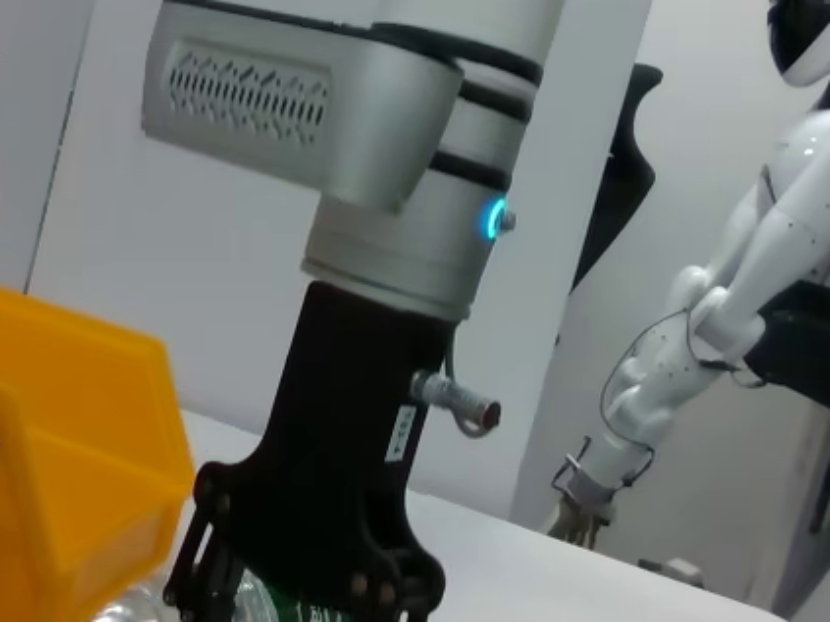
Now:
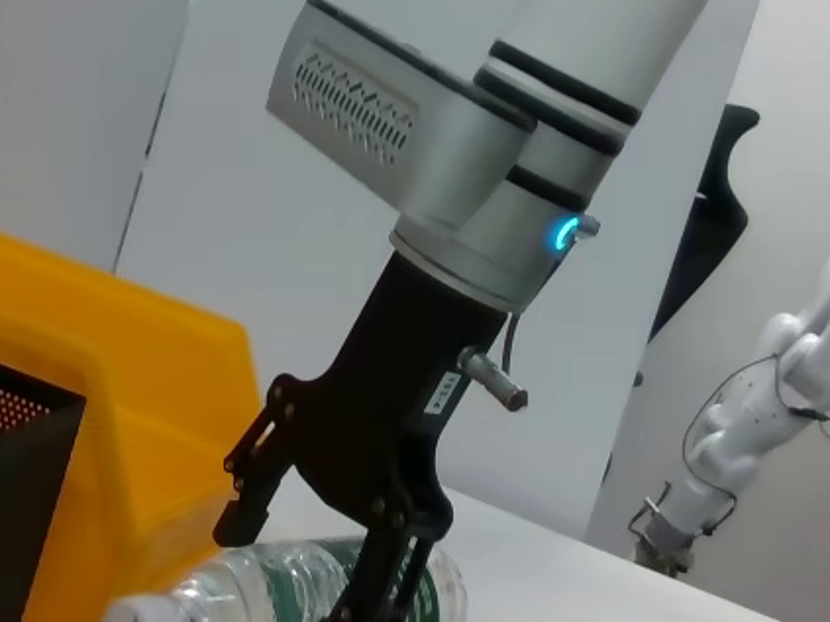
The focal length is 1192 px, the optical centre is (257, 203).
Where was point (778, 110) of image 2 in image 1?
[680, 66]
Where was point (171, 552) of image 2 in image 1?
[95, 582]
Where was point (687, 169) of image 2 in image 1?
[592, 150]
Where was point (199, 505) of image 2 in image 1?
[123, 531]
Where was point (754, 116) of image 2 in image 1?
[658, 74]
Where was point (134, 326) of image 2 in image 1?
[49, 347]
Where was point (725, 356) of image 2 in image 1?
[638, 310]
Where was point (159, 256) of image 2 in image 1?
[75, 257]
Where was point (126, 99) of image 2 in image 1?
[32, 101]
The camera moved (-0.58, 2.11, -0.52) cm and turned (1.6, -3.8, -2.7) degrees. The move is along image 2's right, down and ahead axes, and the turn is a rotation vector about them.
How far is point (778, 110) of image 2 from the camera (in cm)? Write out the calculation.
Same point in image 1: (680, 66)
Lens distortion: small
Corrected for the turn = (680, 66) rotated by (-1.6, 3.8, 2.7) degrees = (775, 119)
Parallax in y = 119 - 110 = 9 px, too small to triangulate
Depth by eye ~ 242.1 cm
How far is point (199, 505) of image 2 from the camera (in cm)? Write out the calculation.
Same point in image 1: (123, 531)
Lens distortion: small
Corrected for the turn = (123, 531) rotated by (-1.6, 3.8, 2.7) degrees = (186, 560)
Parallax in y = 560 - 505 = 55 px
Pixels from centre = 560 - 203 = 357 px
Depth = (focal length * move down - pixels from centre * move ahead) / parallax = (1192 * 2.11 - 357 * (-0.52)) / 55 = (2515.12 - (-185.64)) / 55 = 2700.76 / 55 = 49.1 cm
